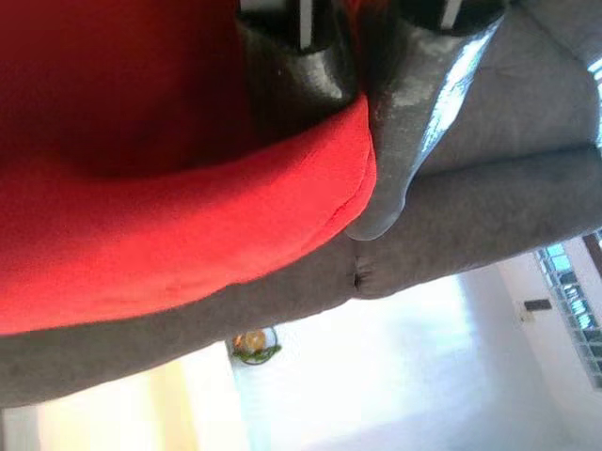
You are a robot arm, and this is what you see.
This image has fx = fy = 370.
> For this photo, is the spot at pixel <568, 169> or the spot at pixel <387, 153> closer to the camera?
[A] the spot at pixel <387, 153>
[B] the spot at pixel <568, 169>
A
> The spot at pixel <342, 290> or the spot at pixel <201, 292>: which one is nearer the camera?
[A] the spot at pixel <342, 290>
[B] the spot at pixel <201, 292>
B
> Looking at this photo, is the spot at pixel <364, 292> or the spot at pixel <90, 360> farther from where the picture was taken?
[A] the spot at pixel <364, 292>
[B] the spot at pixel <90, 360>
A
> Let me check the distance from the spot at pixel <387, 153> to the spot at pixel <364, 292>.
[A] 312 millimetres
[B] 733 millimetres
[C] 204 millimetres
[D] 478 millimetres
B
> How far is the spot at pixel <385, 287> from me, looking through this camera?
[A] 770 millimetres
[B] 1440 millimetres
A
